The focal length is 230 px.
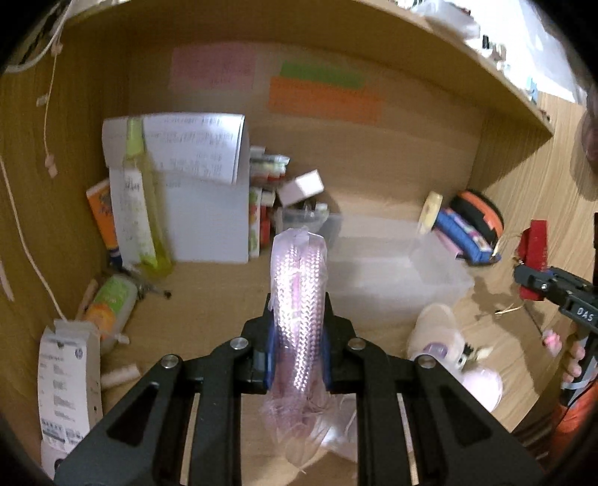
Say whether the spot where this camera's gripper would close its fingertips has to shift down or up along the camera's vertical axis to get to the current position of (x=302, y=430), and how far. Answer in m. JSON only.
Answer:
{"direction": "down", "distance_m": 0.049}

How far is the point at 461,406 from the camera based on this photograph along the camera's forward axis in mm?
42

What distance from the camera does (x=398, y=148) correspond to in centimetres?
41.5

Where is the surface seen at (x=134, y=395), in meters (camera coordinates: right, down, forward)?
(-0.050, 0.047, 0.045)

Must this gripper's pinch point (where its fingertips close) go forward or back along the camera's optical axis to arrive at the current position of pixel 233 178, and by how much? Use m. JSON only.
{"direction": "forward", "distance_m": 0.092}

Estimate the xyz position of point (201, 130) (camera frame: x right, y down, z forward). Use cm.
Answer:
(-9.9, -11.3, 19.8)

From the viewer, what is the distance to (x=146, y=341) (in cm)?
19.9

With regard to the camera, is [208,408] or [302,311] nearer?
[208,408]

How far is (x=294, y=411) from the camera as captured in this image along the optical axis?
0.078 meters

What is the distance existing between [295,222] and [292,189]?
0.208 feet

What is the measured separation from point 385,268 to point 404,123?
292mm

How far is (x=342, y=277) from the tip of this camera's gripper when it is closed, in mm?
216

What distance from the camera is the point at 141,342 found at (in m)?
0.196

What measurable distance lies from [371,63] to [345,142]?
6.63 inches

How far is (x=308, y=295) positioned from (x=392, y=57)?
40.5 centimetres

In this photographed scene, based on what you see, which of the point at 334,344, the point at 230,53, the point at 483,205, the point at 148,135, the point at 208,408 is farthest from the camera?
the point at 483,205

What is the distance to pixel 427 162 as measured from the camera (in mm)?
440

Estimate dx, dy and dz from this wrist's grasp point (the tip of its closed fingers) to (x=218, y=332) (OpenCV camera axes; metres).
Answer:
(-0.091, 0.067, 0.103)

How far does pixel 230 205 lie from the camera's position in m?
0.289

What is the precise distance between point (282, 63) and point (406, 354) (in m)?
0.460

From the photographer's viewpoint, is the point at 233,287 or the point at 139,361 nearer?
the point at 139,361

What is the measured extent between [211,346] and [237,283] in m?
0.102

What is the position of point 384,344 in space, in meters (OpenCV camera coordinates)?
(0.102, 0.122, 0.243)

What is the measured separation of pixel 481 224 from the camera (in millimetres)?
385

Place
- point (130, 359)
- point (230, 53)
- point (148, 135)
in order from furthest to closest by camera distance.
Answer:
point (230, 53) → point (148, 135) → point (130, 359)

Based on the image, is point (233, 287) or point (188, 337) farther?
point (233, 287)

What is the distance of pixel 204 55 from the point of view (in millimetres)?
258
